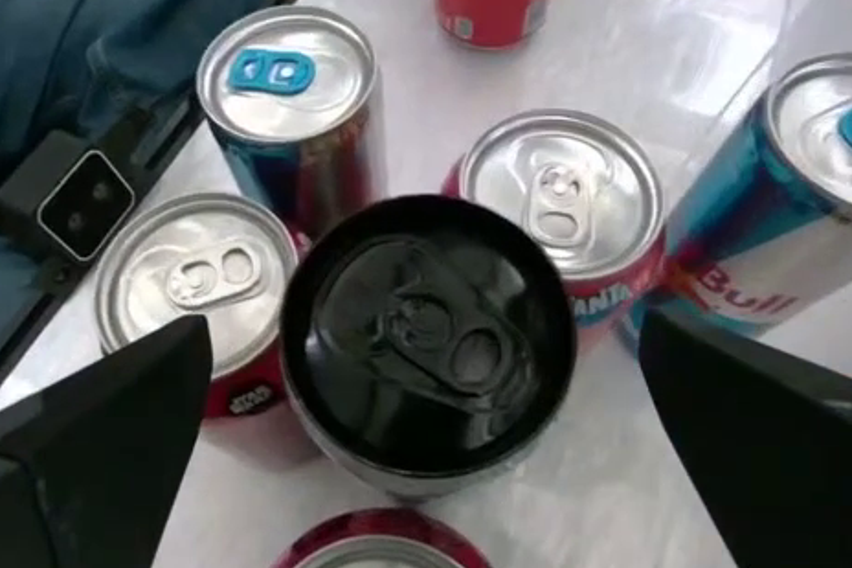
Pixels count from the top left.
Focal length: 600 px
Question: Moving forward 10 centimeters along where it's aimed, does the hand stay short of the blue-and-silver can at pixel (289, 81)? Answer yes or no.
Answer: No

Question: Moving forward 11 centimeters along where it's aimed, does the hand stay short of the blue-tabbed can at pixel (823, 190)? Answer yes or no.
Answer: No

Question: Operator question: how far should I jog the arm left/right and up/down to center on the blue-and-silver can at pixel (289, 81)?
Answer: Left by 3.3 centimeters, up by 3.9 centimeters

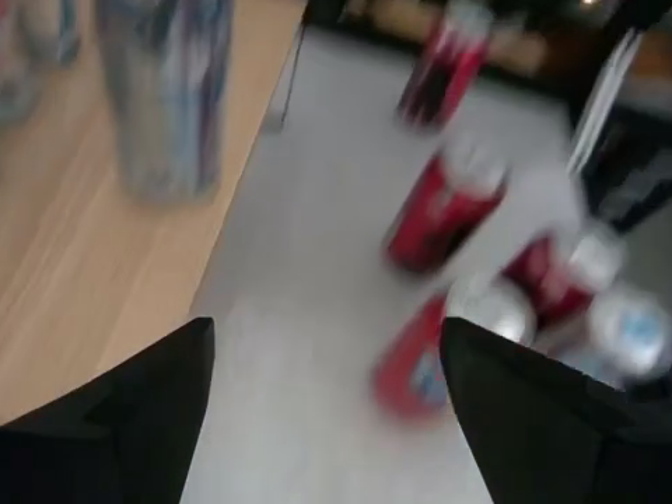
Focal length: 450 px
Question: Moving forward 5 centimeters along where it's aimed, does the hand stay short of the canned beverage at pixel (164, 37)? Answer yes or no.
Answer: Yes

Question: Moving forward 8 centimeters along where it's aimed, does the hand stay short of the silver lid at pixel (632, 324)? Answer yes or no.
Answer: Yes

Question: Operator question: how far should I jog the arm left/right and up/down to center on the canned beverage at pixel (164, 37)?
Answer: Left by 5.5 centimeters, up by 7.5 centimeters

